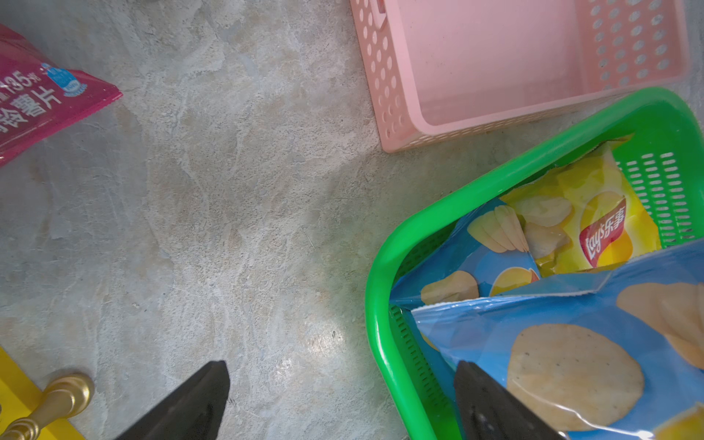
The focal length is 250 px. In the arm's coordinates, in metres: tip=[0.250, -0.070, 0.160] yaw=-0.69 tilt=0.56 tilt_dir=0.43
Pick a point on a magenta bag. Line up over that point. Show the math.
Magenta bag: at (50, 96)
Where the gripper would land: (303, 288)
Offset right in the picture ≈ -0.164 m
Offset up in the picture ≈ 0.133 m
Picture right, in the arm's axes = (cos(yaw), sin(yaw)) = (cos(-0.69), sin(-0.69)) = (0.771, -0.637)
Picture up, in the arm's axes = (-sin(yaw), cos(yaw)) = (0.637, 0.771)
Move = offset right × picture right + offset up × picture up = -0.164 × (0.771, -0.637) + 0.133 × (0.637, 0.771) = (-0.042, 0.207) m
Target = tip + move = (0.250, -0.070) + (-0.042, 0.207) = (0.208, 0.137) m
Distance to move = √((-0.042)² + 0.207²) = 0.211 m
Lined up already (within 0.02 m)? 0.211 ≥ 0.02, so no
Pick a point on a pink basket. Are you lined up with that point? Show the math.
Pink basket: at (473, 66)
Where the gripper would land: (303, 288)
Offset right in the picture ≈ 0.190 m
Offset up in the picture ≈ 0.227 m
Picture right, in the arm's axes = (cos(yaw), sin(yaw)) = (cos(-0.69), sin(-0.69)) = (0.771, -0.637)
Picture up, in the arm's axes = (-sin(yaw), cos(yaw)) = (0.637, 0.771)
Move = offset right × picture right + offset up × picture up = 0.190 × (0.771, -0.637) + 0.227 × (0.637, 0.771) = (0.291, 0.054) m
Target = tip + move = (0.250, -0.070) + (0.291, 0.054) = (0.541, -0.016) m
Distance to move = √(0.291² + 0.054²) = 0.296 m
Lined up (within 0.02 m)? 0.296 ≥ 0.02, so no
